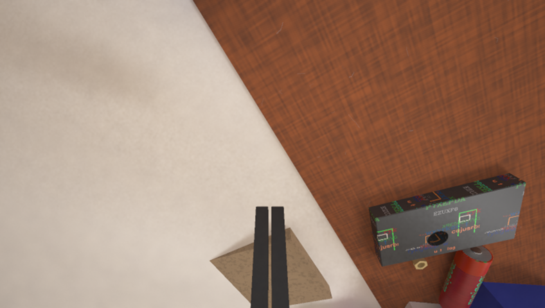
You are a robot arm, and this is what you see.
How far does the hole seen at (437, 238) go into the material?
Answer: 0.4 inches
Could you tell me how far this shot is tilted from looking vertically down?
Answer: 27 deg
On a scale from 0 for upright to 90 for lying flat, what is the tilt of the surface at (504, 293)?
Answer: 0 deg
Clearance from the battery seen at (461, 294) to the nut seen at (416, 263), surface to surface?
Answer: 0.8 inches
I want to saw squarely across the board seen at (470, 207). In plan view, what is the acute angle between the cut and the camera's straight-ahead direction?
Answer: 17 deg
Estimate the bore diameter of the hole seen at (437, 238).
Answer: 0.6 inches
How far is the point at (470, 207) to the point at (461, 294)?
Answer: 3.5 inches
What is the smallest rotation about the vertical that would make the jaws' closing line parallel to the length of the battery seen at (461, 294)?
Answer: 85 deg
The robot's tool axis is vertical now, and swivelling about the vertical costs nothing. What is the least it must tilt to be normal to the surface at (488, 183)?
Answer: 90 deg
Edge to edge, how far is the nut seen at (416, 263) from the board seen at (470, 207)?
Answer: 0.5 inches
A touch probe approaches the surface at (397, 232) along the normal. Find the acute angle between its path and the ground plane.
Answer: 90 deg
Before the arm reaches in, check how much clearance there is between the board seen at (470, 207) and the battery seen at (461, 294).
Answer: 0.2 inches
